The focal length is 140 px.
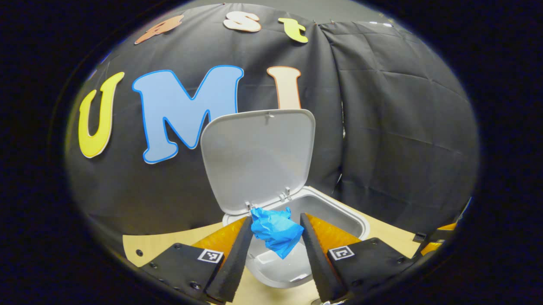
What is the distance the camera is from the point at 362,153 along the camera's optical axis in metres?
0.601

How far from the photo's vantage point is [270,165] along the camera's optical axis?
0.757 ft

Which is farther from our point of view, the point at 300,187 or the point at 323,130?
the point at 323,130

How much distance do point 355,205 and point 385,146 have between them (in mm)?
437

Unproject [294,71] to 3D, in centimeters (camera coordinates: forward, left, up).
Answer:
(51.3, -10.1, 41.0)

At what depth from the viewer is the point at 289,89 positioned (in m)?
0.526

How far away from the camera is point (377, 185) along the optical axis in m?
0.543

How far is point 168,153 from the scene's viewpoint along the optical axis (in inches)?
13.78

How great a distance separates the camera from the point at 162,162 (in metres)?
0.347

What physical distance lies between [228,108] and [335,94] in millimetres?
533

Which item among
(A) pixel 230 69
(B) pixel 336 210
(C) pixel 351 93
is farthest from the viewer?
(C) pixel 351 93

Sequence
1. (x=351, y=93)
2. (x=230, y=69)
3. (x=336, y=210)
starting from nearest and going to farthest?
(x=336, y=210)
(x=230, y=69)
(x=351, y=93)

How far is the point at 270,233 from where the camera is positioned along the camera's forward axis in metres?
0.112

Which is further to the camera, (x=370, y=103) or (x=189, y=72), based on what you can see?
(x=370, y=103)

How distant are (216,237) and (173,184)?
41.4 centimetres

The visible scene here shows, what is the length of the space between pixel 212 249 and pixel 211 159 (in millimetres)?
129

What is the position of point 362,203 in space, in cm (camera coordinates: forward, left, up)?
(62.5, -51.7, -33.0)

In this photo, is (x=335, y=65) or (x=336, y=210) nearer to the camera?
(x=336, y=210)

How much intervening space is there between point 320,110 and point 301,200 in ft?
1.627

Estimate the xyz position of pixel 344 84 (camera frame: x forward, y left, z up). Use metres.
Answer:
(0.573, -0.382, 0.407)

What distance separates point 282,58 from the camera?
467 millimetres

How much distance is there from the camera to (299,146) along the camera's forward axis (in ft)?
0.811

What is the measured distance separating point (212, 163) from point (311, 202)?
218 millimetres
